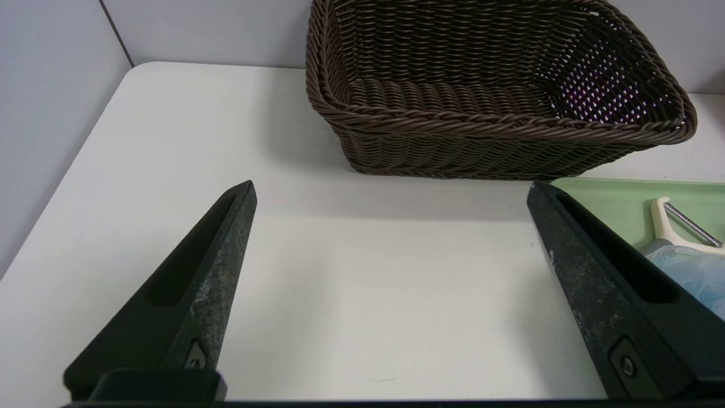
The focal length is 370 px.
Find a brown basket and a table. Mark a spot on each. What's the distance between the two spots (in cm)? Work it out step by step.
Brown basket: at (487, 119), depth ~ 25.4 cm
Table: at (351, 294), depth ~ 27.7 cm
Gap across the image ~ 15.9 cm
Depth gap = 27.7 - 25.4 = 2.3 cm
Distance = sqrt(gap across the image**2 + depth gap**2) = sqrt(15.9**2 + 2.3**2) = 16.1 cm
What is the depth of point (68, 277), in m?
0.269
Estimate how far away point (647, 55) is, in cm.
30.6
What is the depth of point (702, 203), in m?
0.345
